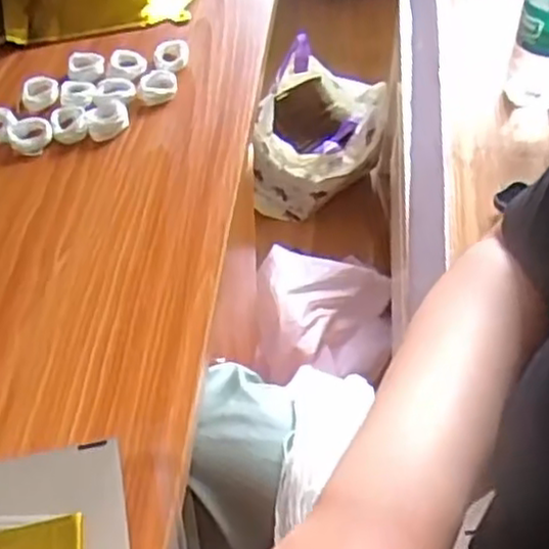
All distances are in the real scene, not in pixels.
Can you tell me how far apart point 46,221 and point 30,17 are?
243mm

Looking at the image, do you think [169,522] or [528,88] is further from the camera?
[528,88]

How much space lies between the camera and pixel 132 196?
47.9 centimetres

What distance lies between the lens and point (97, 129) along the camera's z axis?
0.514m

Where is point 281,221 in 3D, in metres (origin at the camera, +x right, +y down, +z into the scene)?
(0.013, -0.106, 1.452)

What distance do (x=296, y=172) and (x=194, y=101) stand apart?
858 mm

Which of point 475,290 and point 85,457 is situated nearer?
point 85,457

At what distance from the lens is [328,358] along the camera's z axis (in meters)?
1.186

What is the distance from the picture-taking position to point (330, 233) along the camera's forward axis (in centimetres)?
151.8

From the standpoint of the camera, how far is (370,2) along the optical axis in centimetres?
200.4

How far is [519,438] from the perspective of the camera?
1.033ft

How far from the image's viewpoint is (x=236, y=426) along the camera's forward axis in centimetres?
58.2

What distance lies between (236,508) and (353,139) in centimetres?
83.2

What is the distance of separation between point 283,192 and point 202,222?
0.957 metres

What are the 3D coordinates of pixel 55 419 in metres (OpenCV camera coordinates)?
(-0.113, 0.074, 0.379)

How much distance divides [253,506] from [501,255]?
0.899 ft

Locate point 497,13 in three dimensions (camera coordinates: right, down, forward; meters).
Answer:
(0.381, -0.448, 1.262)

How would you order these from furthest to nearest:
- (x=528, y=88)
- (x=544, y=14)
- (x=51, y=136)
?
(x=528, y=88)
(x=544, y=14)
(x=51, y=136)

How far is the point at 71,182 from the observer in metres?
0.490

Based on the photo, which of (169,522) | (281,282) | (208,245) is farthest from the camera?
(281,282)

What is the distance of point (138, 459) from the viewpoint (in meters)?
0.368

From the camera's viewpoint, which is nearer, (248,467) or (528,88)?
(248,467)

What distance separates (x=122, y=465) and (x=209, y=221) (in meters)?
0.167
